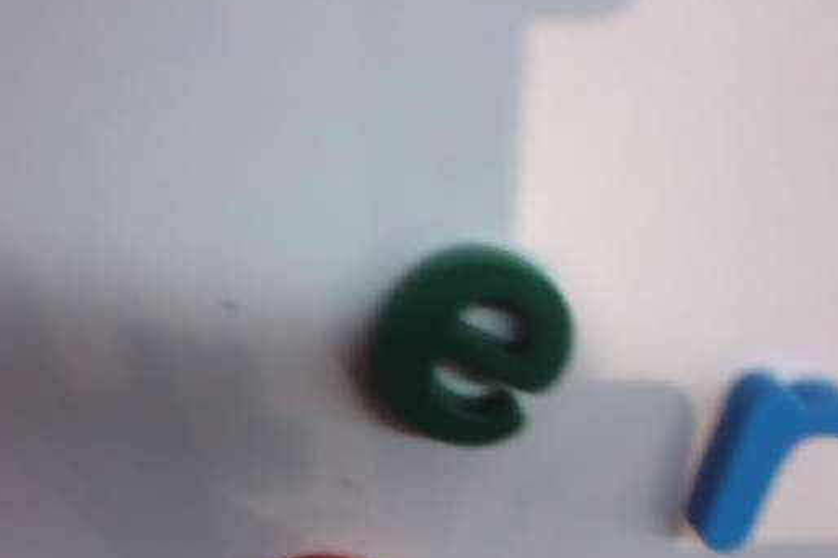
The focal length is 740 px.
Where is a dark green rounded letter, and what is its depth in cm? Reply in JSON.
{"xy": [423, 335], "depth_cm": 7.8}
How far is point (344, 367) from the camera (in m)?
0.08
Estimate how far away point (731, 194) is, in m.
0.08
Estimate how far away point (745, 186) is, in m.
0.08
